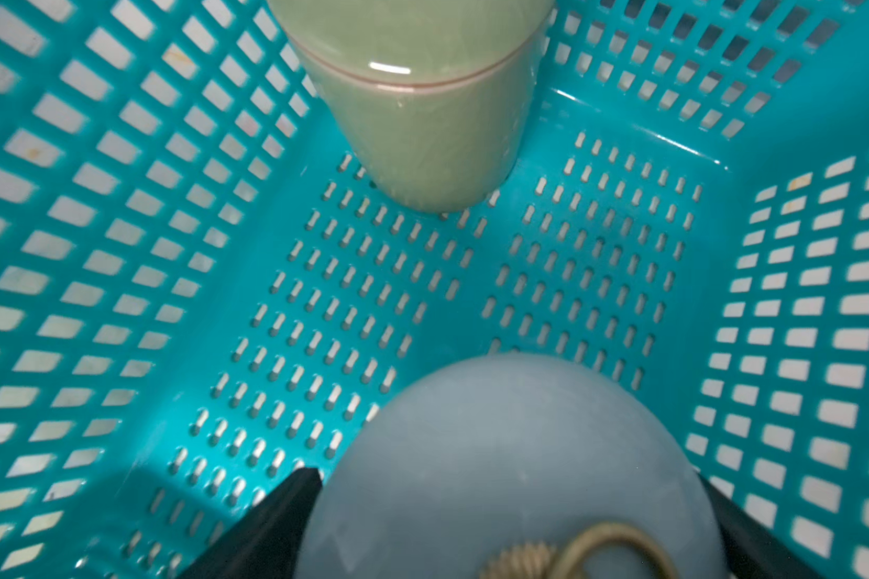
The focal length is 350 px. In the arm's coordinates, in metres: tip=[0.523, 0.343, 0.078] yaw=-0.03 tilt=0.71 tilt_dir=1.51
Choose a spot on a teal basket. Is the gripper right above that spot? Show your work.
Teal basket: at (717, 242)
Spot straight below the gripper: (474, 435)
Error right in the picture ≈ 0.119 m
Error up in the picture ≈ 0.085 m
Picture right, in the arm's axes = (cos(yaw), sin(yaw)) = (cos(-0.03), sin(-0.03)) = (1.000, -0.030)
Picture up, in the arm's axes = (-sin(yaw), cos(yaw)) = (0.030, 1.000)
Move = error right × picture right + error up × picture up = 0.119 × (1.000, -0.030) + 0.085 × (0.030, 1.000) = (0.122, 0.081) m
Target = tip + move = (0.523, 0.343) + (0.122, 0.081) = (0.645, 0.424) m
Distance to move = √(0.122² + 0.081²) = 0.146 m
Lined up (within 0.02 m)? 0.146 ≥ 0.02, so no
